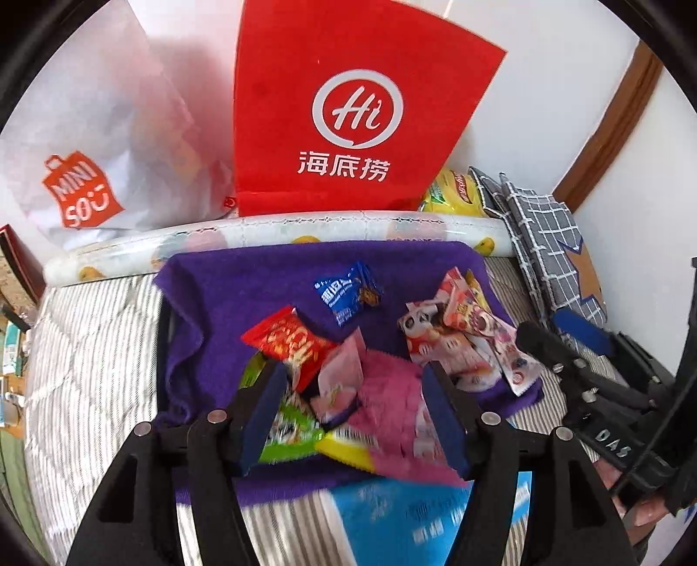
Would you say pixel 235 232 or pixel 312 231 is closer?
pixel 235 232

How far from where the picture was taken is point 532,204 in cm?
39.3

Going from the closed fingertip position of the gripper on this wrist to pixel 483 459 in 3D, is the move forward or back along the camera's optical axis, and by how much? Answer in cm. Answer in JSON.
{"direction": "back", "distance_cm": 7.2}

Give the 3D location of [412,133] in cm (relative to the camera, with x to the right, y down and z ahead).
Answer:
(5.8, -16.2, 22.9)

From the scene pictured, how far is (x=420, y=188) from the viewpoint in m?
0.29

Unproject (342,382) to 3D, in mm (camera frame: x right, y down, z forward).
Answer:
(-7, 56, 167)

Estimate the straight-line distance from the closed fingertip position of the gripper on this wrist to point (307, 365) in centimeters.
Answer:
6.9

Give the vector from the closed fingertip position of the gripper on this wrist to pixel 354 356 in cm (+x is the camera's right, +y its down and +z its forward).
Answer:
(0.0, 0.6, 4.8)

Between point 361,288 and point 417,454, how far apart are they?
16.4 centimetres

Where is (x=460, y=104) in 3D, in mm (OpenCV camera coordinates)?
(103, -186, 196)

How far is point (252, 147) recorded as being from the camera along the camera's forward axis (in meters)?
0.21

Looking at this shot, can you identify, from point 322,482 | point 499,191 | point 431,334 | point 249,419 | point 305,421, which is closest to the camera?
point 249,419

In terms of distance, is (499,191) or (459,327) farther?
(499,191)

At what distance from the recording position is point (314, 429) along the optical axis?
174 millimetres

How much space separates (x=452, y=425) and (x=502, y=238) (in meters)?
0.35

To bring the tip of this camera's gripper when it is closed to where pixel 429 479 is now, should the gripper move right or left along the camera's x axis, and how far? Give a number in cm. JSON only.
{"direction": "right", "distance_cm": 4.6}

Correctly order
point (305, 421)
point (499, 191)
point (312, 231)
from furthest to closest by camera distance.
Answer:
1. point (499, 191)
2. point (312, 231)
3. point (305, 421)

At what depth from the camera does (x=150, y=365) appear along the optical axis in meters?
0.18

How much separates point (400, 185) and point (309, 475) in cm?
29.4

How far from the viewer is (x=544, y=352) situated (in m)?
0.12

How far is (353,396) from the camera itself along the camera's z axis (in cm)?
16.7

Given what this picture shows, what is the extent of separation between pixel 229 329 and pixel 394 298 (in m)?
0.17

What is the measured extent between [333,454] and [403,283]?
19.2 centimetres

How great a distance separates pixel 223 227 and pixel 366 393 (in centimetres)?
19.1

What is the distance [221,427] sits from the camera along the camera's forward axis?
6.7 cm

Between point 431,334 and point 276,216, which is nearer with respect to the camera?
point 431,334

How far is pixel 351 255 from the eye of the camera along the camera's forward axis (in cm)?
27.2
